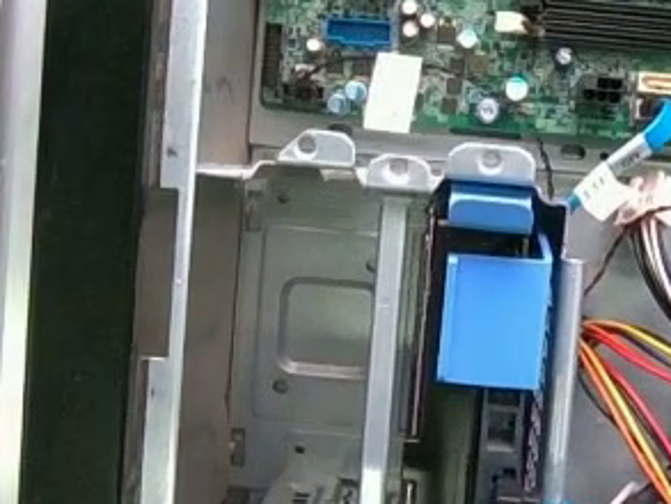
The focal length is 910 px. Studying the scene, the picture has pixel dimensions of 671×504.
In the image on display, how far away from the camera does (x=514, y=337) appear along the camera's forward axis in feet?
0.58

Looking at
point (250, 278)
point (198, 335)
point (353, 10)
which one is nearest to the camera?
point (198, 335)

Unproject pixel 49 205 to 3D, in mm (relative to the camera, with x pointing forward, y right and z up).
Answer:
(170, -51, 9)

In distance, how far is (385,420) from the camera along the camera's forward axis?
7.35 inches

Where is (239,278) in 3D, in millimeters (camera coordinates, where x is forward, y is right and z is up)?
(342, -34, -9)

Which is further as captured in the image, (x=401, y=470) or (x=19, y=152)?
(x=19, y=152)

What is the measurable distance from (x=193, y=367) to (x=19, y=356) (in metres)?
0.11

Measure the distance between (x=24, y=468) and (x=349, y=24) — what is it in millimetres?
192

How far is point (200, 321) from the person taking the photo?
28.7cm

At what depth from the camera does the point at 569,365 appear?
18.6 centimetres

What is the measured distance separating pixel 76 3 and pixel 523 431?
4.66 inches

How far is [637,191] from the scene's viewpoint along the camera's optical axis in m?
0.31

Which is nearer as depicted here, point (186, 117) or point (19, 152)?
point (186, 117)

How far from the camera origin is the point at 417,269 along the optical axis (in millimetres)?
184

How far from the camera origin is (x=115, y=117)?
16.8 cm

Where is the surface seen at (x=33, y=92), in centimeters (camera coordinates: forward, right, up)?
(35.3, -11.1, 5.9)

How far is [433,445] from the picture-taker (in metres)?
0.19

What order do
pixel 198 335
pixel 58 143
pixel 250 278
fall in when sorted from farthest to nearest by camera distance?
pixel 250 278 → pixel 198 335 → pixel 58 143

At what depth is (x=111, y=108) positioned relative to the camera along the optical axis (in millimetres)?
168

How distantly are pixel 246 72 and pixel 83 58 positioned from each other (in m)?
0.15

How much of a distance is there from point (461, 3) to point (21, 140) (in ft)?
0.56

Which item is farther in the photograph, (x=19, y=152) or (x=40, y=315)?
(x=19, y=152)

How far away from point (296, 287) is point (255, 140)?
0.06 m
